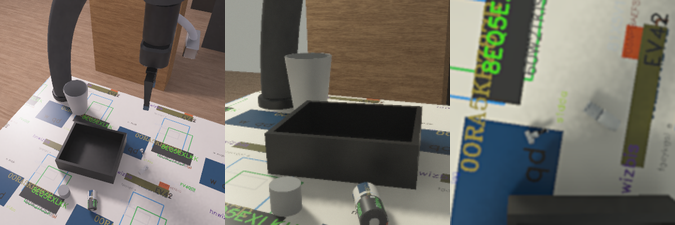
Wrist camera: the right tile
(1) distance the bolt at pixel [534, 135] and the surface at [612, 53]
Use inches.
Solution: 4.2
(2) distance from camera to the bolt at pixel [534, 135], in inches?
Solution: 15.6
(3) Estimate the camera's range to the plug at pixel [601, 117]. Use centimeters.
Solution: 39.6
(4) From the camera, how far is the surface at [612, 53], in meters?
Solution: 0.405
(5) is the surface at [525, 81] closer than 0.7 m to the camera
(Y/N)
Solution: Y
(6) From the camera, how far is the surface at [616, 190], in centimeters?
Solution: 41.9
